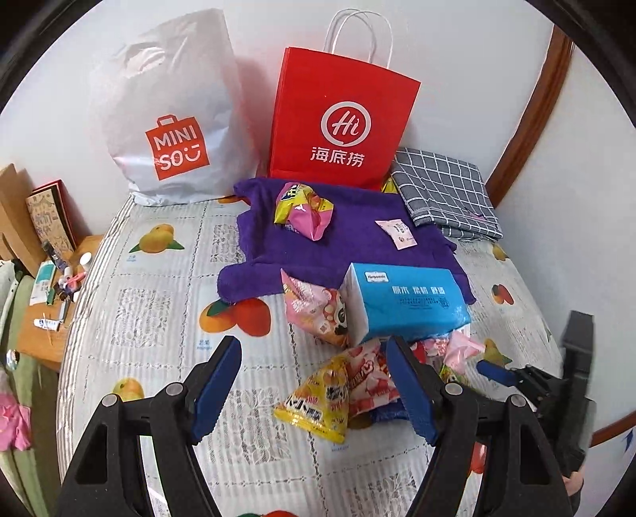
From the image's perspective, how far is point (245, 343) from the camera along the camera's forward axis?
25.1 cm

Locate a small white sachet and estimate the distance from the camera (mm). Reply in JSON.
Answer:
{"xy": [396, 233], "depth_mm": 403}

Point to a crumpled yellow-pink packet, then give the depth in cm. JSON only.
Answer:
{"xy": [302, 211], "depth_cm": 33.4}

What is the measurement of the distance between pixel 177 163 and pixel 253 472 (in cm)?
40.9

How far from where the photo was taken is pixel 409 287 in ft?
0.876

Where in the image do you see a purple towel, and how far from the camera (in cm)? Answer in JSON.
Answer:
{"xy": [342, 243], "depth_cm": 38.0}

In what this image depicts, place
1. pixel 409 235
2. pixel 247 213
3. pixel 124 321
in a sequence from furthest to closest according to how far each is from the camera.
pixel 409 235
pixel 247 213
pixel 124 321

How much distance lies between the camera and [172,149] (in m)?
0.291

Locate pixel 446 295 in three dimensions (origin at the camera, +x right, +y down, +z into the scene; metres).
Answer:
(0.165, 0.024, 0.273)

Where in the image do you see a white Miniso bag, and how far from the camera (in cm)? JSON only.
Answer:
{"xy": [171, 119], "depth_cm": 24.8}

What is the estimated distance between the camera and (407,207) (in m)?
0.435

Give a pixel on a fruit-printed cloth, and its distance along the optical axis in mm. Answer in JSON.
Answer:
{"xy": [159, 302], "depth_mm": 254}

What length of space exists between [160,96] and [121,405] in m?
0.347

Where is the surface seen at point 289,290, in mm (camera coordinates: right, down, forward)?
(-24, 15, 249)

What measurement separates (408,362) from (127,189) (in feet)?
2.114

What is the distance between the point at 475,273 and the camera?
41.7 centimetres

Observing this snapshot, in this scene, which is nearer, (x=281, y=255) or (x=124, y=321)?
(x=124, y=321)

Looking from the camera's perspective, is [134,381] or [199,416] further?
[134,381]

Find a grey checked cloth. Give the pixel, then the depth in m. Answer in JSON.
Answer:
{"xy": [441, 191], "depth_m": 0.486}

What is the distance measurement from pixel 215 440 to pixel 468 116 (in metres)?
0.788

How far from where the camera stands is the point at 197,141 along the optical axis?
29.3 centimetres

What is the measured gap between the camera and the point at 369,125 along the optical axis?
34.9 centimetres

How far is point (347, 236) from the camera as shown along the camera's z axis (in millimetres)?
392
